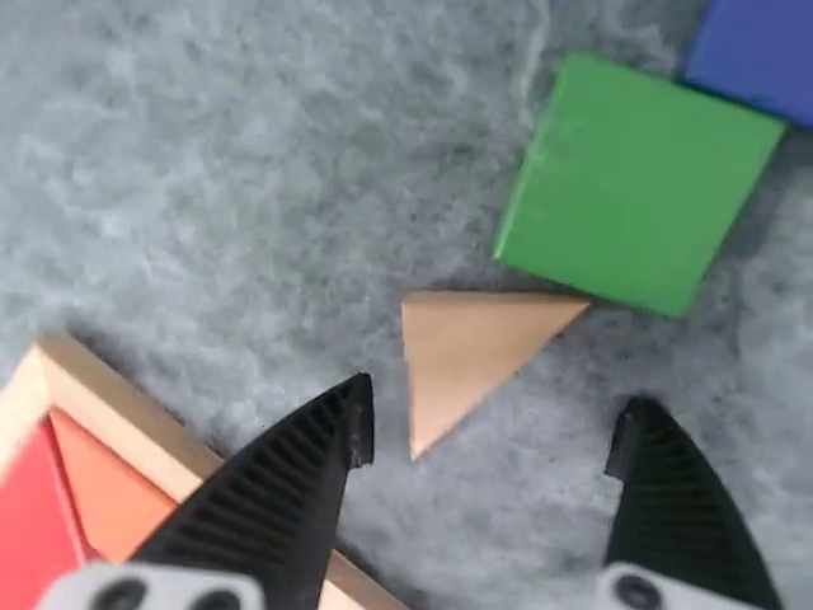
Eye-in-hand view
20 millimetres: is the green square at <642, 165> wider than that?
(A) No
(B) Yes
B
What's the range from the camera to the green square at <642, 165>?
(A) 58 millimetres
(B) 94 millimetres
B
